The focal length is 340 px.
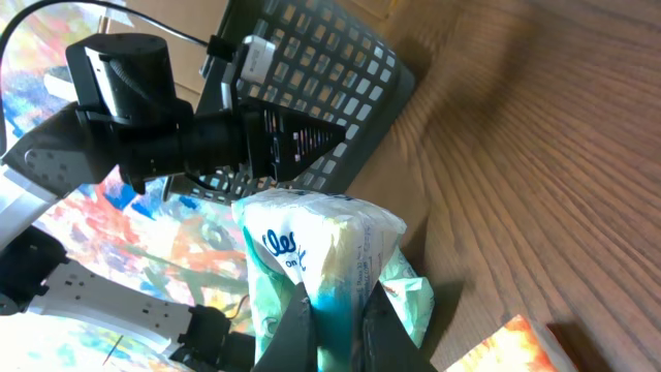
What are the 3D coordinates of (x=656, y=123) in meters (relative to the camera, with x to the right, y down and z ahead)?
(0.185, -0.034, 0.187)

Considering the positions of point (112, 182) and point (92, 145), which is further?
point (112, 182)

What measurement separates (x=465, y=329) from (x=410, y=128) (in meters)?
0.28

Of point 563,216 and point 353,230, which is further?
point 563,216

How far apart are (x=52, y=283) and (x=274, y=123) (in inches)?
15.24

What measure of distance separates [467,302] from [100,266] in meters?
1.35

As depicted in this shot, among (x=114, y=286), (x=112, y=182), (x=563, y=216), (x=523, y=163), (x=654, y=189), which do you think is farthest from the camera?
(x=112, y=182)

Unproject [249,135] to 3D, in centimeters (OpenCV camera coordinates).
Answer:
(-7.3, -4.6, 31.4)

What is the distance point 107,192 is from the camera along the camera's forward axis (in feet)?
3.48

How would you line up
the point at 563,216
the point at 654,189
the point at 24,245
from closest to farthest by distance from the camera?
the point at 654,189 < the point at 563,216 < the point at 24,245

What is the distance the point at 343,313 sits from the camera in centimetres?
7.3

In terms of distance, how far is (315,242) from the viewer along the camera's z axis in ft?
0.27

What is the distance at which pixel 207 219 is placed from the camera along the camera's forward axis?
1.13 m

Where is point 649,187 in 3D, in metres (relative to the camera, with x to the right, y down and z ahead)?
(0.173, 0.002, 0.179)

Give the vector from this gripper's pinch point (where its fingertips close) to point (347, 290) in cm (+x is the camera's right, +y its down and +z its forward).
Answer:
(0.5, -1.1, -1.9)

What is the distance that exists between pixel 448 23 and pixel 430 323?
411 mm

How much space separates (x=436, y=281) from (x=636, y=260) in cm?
14.8

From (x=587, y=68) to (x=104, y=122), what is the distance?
1.280 ft

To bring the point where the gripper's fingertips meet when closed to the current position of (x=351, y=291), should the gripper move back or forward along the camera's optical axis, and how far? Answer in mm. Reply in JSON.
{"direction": "back", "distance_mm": 18}

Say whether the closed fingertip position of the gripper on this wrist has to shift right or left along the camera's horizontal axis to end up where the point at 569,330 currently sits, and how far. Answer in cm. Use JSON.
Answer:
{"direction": "right", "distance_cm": 13.6}

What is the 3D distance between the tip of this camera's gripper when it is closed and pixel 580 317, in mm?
170

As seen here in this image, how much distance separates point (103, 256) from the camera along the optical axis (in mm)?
1185

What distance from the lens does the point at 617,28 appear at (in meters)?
0.23

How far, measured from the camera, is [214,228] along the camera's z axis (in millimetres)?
1146

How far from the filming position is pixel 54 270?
1.473ft

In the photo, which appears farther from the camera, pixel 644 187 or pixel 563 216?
pixel 563 216

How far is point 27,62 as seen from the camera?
0.86 meters
